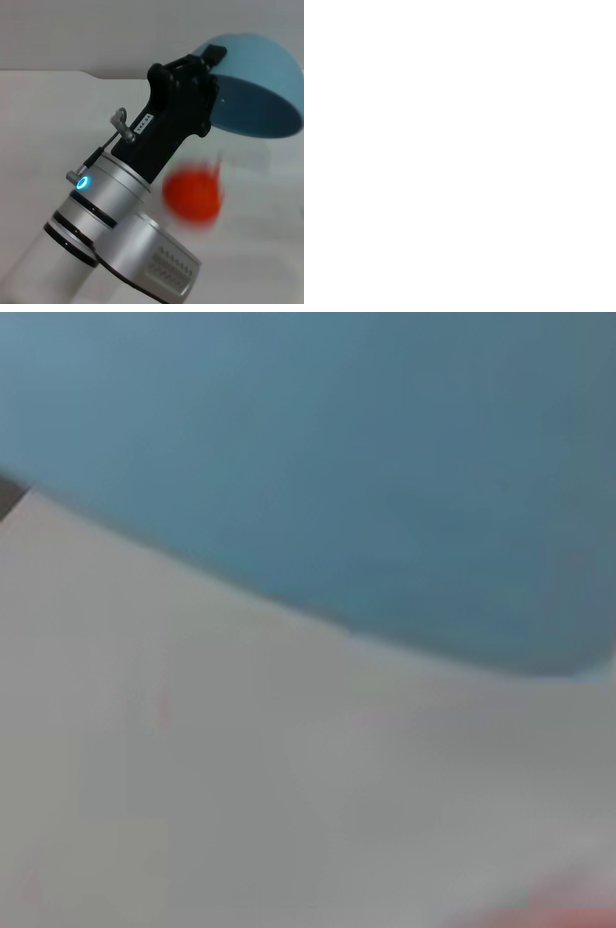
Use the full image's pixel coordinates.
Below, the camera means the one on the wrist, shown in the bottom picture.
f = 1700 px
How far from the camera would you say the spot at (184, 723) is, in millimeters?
635 millimetres
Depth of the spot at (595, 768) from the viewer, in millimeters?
475 millimetres
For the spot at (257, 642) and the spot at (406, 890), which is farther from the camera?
the spot at (257, 642)
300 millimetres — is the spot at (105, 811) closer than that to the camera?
no
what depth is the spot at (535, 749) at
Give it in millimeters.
496 millimetres
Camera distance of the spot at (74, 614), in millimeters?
755 millimetres
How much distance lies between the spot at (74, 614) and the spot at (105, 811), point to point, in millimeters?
145 millimetres
